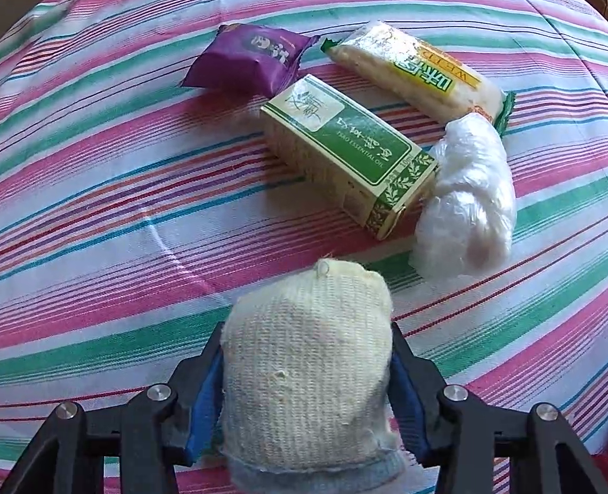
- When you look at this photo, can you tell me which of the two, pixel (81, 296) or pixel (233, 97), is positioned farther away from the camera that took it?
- pixel (233, 97)
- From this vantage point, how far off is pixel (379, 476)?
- 9.0cm
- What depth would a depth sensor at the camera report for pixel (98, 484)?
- 5.5cm
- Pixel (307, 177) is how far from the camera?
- 14.3cm
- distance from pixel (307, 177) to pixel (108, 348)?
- 11.8cm
